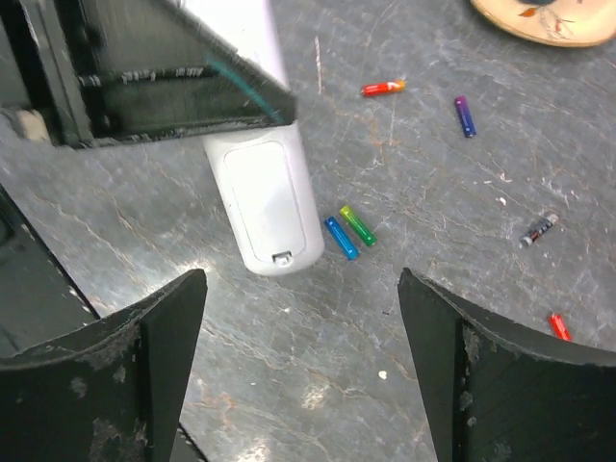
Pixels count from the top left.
### Which way, and how far, should the hand shift sideways to be centered on the red battery at pixel x=556, y=322? Tell me briefly.
0.226 m right or so.

### Along the gripper's pointing direction, how far is the fingertip plane from the green battery at pixel x=356, y=223? Tell me briefly.
0.141 m or so.

### find the forward offset of the blue battery at pixel x=332, y=225 from the fingertips along the approach axis
Answer in a sentence.
It's 0.139 m.

### Is the blue battery at pixel x=332, y=225 located at the right of the gripper, in this picture? True or false?
true

### To grab the green battery at pixel x=356, y=223, do I steer left or right? Tell me briefly.
Confirmed: right.

### What's the depth of the red battery at pixel x=556, y=322 in this frame? Answer in a sentence.
I'd say 0.332 m.

